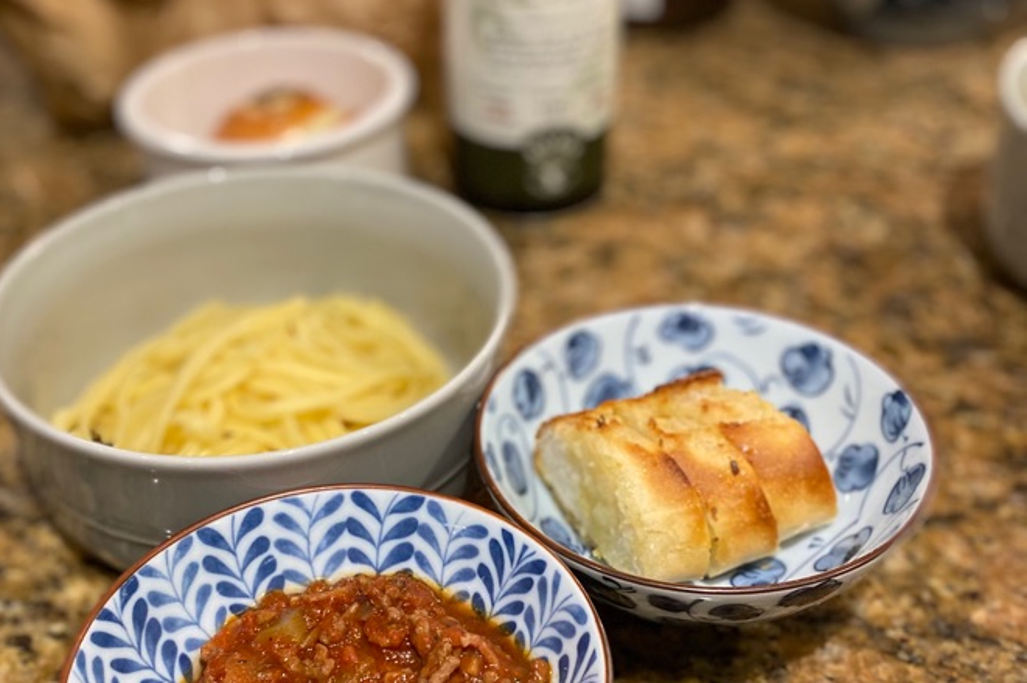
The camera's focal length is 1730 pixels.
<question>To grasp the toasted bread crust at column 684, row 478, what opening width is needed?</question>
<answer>7.8 cm.</answer>
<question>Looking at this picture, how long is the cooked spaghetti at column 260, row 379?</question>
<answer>12.0 cm.</answer>
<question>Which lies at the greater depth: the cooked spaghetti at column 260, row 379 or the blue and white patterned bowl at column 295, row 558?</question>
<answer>The cooked spaghetti.</answer>
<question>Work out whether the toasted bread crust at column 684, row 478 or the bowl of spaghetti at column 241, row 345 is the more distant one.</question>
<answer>The bowl of spaghetti.</answer>
